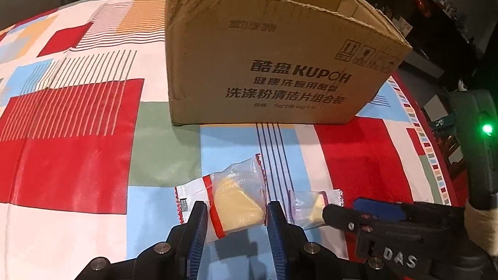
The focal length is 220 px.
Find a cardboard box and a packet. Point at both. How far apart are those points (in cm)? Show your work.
Cardboard box: pixel (265, 41), depth: about 14.2 cm
Packet: pixel (234, 193), depth: about 12.2 cm
Difference across the image: about 10.6 cm
Depth difference = 14.2 - 12.2 = 2.0 cm
Distance = sqrt(difference across the image^2 + depth difference^2) = sqrt(10.6^2 + 2.0^2) = 10.8 cm
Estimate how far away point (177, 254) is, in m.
0.074
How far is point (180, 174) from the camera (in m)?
0.201
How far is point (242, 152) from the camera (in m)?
0.226
